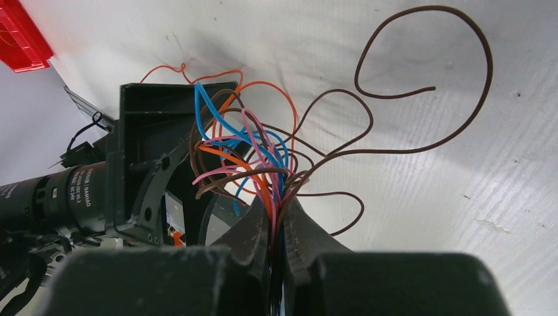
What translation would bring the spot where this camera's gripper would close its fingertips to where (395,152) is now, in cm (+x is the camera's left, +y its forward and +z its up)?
(-7.8, 3.6, 2.3)

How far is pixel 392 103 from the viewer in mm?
166

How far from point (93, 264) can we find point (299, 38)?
0.579ft

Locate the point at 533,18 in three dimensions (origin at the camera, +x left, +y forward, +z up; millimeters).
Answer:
(-96, 106, 54)

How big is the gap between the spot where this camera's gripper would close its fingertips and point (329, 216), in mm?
156

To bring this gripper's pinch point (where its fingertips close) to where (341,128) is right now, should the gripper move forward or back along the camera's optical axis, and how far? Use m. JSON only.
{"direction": "forward", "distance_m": 0.056}

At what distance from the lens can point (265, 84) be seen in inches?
9.00

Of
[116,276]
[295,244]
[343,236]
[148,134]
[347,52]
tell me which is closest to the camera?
[116,276]

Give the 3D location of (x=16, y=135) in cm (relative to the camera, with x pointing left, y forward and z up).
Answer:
(70.6, 75.6, 6.6)

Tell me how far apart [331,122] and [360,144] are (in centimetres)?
2.6

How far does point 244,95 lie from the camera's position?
0.844 feet

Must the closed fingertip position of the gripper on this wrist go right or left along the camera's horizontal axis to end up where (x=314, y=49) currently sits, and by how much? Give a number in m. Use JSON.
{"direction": "right", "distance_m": 0.023}

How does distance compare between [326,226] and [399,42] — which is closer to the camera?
[399,42]

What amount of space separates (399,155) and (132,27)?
0.310 m

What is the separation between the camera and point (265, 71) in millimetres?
219

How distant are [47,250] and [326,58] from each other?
23.7 centimetres

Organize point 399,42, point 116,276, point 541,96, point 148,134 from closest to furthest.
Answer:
point 116,276 < point 541,96 < point 399,42 < point 148,134

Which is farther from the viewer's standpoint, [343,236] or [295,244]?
[343,236]

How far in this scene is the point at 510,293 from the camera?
0.197 meters

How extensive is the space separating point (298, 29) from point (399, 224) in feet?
0.543

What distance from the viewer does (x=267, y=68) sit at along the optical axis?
0.705 ft

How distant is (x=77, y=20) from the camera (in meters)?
0.407

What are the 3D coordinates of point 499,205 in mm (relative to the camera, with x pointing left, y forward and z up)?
(-126, 162, -26)

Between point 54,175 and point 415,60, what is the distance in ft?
0.871

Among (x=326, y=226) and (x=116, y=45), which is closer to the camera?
(x=326, y=226)

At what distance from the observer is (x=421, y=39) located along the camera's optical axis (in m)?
0.135

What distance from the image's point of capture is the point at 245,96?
25.7 centimetres
